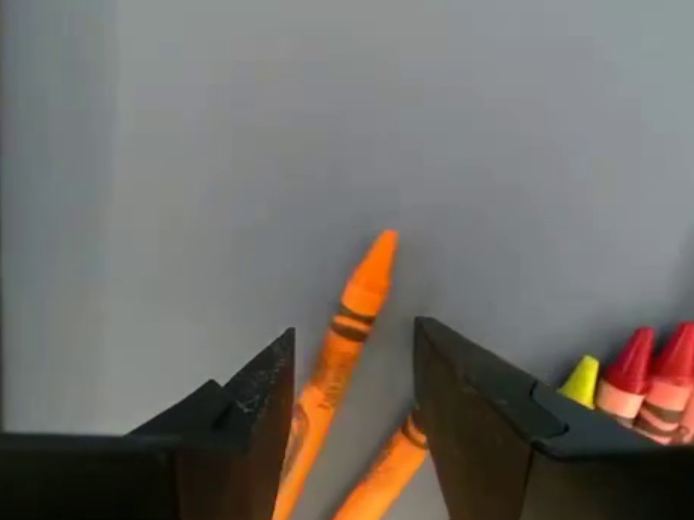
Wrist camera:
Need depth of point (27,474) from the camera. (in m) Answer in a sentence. Point (27,474) sits 0.033 meters from the camera.
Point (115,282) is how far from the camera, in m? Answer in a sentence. Looking through the camera, point (115,282) is about 0.117 meters away.
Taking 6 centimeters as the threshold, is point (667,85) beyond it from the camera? yes
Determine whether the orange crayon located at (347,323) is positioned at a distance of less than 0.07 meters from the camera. no
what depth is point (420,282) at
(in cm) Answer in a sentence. The depth of point (420,282) is 11.2 centimeters.
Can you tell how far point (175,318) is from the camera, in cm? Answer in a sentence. From the viewpoint of this photo, point (175,318) is 11.8 centimeters away.
